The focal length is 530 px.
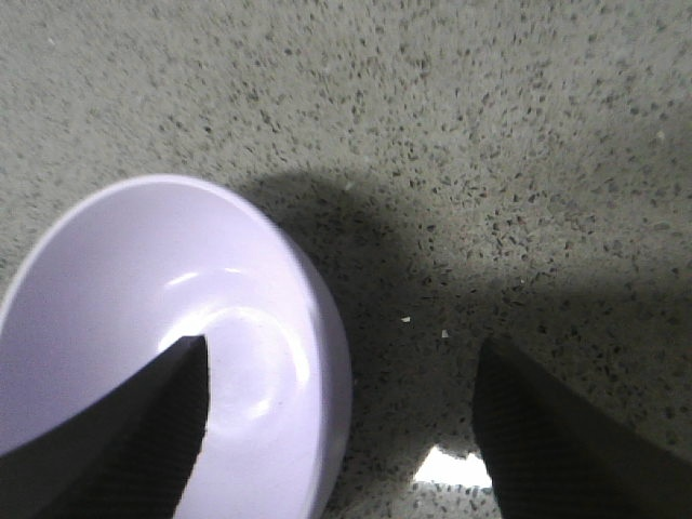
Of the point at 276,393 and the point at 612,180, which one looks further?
the point at 276,393

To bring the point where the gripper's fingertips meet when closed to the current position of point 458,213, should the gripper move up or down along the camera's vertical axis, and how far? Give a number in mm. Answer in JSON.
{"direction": "up", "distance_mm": 39}

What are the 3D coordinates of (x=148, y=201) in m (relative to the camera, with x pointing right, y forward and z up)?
(-0.062, 0.170, 0.013)

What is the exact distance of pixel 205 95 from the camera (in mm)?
225

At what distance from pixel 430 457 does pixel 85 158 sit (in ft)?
0.657

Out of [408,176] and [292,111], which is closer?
[408,176]

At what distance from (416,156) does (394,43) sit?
4.4cm

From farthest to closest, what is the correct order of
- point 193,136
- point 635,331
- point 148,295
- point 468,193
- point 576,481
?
1. point 193,136
2. point 148,295
3. point 468,193
4. point 635,331
5. point 576,481

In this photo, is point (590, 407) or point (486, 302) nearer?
point (590, 407)

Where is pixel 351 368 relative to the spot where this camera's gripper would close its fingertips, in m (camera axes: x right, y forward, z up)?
(0.002, 0.056, -0.011)

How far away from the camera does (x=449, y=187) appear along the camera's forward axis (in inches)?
6.88

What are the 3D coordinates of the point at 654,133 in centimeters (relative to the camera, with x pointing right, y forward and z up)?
(8.7, 15.3, 3.1)

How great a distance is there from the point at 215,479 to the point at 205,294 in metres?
0.063

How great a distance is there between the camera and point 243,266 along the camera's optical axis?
183 millimetres

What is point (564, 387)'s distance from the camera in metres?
0.096

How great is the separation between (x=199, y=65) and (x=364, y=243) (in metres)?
0.113

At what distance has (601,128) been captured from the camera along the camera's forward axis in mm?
159

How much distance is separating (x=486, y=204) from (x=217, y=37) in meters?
0.137

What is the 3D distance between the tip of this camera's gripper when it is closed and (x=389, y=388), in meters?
0.056

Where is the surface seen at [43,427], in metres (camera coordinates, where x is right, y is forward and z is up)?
(-0.099, 0.178, -0.061)

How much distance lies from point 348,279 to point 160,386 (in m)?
0.098

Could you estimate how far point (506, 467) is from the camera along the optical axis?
101 mm

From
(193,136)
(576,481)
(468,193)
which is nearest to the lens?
(576,481)

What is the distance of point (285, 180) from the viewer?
0.200 m

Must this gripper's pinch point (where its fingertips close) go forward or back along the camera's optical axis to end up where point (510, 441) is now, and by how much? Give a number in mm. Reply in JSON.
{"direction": "back", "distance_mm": 22}

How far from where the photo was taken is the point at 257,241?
0.172 meters

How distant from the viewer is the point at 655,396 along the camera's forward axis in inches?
5.61
